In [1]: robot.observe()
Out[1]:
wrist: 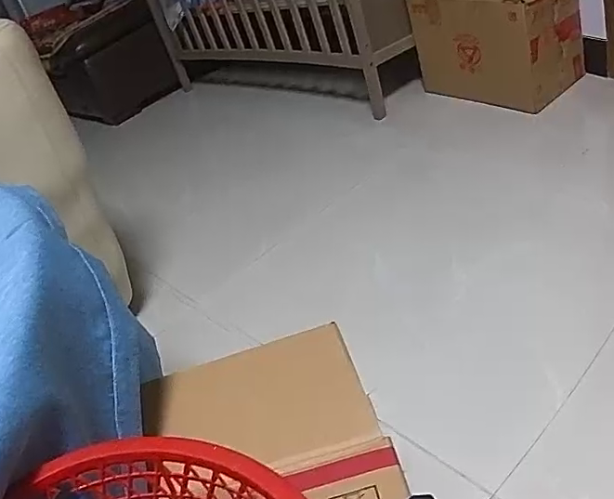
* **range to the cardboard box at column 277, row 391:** 0.46 metres.
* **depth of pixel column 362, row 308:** 1.18 metres.
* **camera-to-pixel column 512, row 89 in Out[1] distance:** 1.70 metres.
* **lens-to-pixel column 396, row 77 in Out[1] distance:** 2.09 metres.
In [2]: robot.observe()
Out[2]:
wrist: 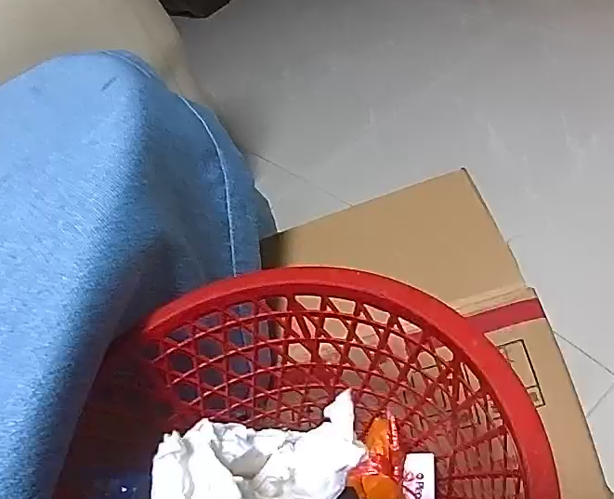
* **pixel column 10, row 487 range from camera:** 0.18 metres.
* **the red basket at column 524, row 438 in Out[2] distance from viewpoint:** 0.17 metres.
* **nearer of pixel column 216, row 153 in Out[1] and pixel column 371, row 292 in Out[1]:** Pixel column 371, row 292 in Out[1].
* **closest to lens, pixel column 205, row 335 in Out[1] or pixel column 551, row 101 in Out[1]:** Pixel column 205, row 335 in Out[1].
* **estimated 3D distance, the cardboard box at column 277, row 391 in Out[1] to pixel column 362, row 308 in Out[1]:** 0.73 metres.
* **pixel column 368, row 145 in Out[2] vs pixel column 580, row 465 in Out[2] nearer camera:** Pixel column 580, row 465 in Out[2].
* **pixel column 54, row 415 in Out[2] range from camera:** 0.20 metres.
